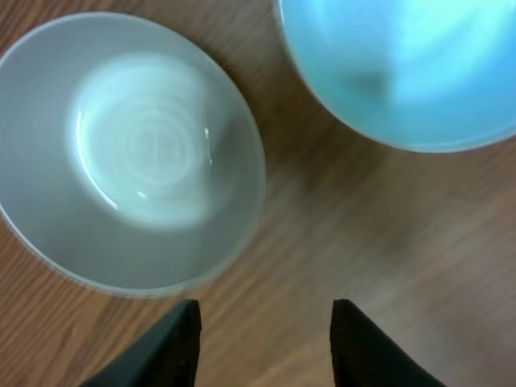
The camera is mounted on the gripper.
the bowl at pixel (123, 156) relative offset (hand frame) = Left: 74 millimeters / up: 11 millimeters / forward: 106 millimeters
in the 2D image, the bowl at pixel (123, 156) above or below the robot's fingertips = Above
